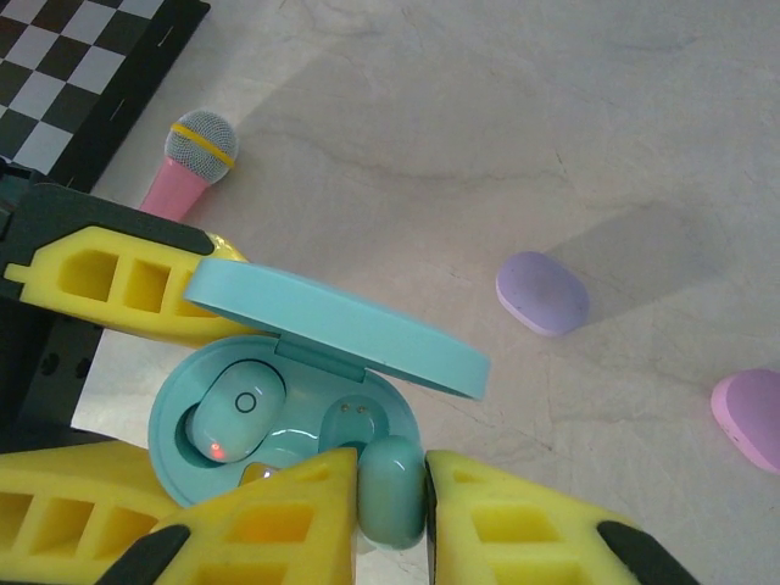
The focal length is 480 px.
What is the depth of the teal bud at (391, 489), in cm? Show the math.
Actual span ≈ 1.9 cm
Edge pixels: (391, 436), (391, 546)
Span in the image = 546 - 436 = 110 px
Distance = focal length × actual span / span in the image = 480 × 1.9 / 110 = 8.3 cm
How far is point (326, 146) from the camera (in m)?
0.383
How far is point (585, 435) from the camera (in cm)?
29.0
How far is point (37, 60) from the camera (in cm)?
41.3
